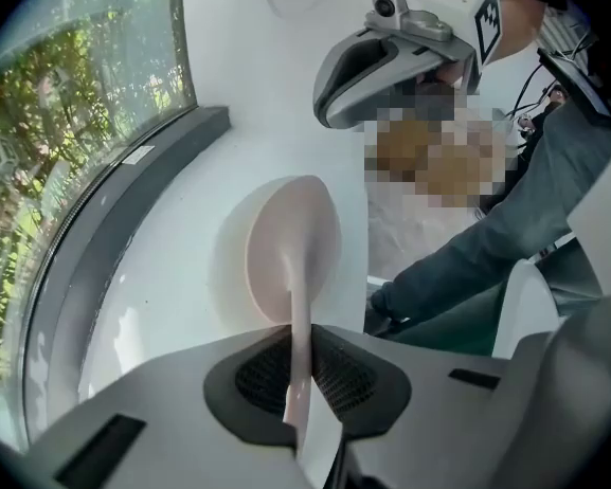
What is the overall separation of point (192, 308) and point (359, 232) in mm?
198

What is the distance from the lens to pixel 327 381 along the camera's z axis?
81mm

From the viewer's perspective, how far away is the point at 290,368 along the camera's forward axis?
8.9 cm

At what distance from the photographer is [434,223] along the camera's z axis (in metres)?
0.878

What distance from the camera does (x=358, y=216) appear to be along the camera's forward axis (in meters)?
0.203

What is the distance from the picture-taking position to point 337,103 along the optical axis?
94 mm

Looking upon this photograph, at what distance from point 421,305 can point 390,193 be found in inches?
31.78

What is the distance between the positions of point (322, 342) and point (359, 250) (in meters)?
0.118

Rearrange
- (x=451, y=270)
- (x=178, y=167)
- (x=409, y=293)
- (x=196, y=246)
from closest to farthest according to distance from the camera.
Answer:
1. (x=196, y=246)
2. (x=178, y=167)
3. (x=451, y=270)
4. (x=409, y=293)

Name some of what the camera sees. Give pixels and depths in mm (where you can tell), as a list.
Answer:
- curved glass window (70,138)
- smooth white ledge (165,286): 125 mm

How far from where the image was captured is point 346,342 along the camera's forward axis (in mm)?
77

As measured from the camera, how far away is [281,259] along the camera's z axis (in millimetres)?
109

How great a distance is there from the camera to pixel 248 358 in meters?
0.060

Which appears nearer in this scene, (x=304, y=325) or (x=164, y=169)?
(x=304, y=325)

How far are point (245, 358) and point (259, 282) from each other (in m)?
0.051

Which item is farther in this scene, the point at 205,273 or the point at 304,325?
the point at 205,273

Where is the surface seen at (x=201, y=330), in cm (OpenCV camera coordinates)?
(-9.2, 7.6, 11.6)

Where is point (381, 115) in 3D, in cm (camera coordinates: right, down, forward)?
(6.0, -10.2, 10.0)
